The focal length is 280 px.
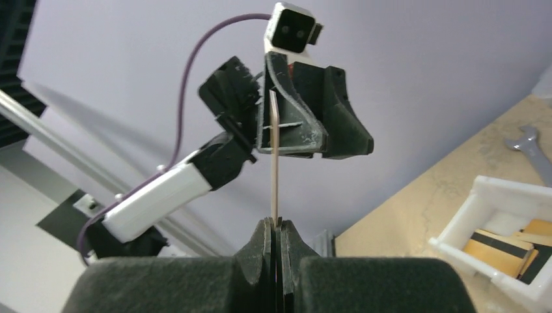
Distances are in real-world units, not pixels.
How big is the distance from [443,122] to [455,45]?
0.157 metres

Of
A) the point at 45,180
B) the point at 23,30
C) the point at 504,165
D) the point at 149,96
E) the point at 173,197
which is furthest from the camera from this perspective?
the point at 45,180

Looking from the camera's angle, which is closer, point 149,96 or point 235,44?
point 235,44

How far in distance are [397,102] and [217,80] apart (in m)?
0.426

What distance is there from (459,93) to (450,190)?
20.7 centimetres

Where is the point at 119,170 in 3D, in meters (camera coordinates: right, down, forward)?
(-0.498, 0.031, 0.863)

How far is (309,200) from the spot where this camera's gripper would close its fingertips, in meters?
0.628

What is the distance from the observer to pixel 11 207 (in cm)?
249.3

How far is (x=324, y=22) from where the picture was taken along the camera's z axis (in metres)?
0.565

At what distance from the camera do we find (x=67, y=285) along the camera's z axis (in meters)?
2.357

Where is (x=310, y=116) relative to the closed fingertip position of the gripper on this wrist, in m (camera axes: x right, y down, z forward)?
(0.026, -0.062, 0.084)

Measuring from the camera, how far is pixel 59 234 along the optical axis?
107.7cm

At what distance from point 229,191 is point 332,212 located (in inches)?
11.56

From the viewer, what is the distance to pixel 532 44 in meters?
0.521

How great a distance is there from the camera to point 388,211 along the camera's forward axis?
0.640 m

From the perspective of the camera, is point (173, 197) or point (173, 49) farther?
point (173, 49)

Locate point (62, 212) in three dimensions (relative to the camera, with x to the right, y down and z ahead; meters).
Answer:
(-0.874, 0.209, 1.117)

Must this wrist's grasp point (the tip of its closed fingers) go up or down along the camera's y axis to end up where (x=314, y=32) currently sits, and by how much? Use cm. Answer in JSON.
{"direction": "up", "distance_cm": 16.9}

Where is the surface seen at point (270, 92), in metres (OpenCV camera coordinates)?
(-0.010, -0.066, 0.273)

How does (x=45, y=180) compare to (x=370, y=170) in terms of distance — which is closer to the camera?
(x=370, y=170)

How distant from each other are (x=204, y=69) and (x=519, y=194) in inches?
24.46

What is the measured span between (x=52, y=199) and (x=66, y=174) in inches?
92.74

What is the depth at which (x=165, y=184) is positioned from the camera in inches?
15.69

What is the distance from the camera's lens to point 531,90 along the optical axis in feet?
1.809

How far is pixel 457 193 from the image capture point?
1.683 feet

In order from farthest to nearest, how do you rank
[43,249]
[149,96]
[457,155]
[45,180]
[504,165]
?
[45,180] → [43,249] → [149,96] → [457,155] → [504,165]

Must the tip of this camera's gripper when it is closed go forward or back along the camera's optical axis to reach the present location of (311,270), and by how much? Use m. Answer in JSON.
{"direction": "back", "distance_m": 0.115}
